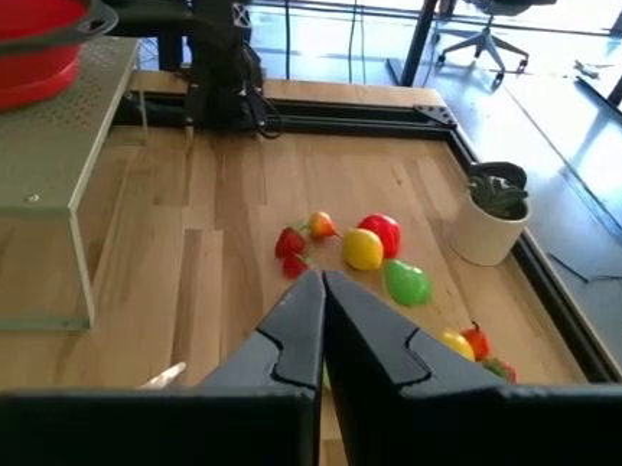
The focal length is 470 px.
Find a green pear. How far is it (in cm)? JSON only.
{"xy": [407, 283], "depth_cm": 50.6}
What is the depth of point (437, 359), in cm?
6.4
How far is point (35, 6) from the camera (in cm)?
49.0
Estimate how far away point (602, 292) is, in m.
1.71
